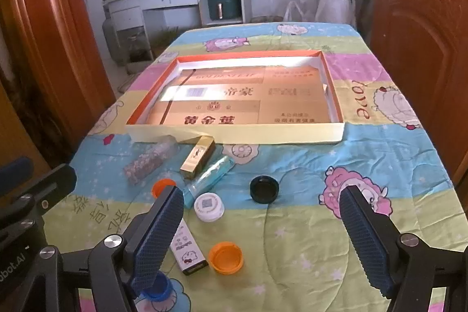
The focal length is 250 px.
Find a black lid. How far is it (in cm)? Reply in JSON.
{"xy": [264, 188], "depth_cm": 25.6}
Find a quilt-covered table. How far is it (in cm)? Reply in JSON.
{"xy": [350, 271], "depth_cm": 18.4}
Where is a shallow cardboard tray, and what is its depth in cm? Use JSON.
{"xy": [236, 134], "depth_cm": 31.7}
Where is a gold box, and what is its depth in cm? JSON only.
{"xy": [197, 157], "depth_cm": 29.2}
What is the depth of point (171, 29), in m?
2.077
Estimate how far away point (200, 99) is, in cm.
40.7
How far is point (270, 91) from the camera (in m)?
0.406
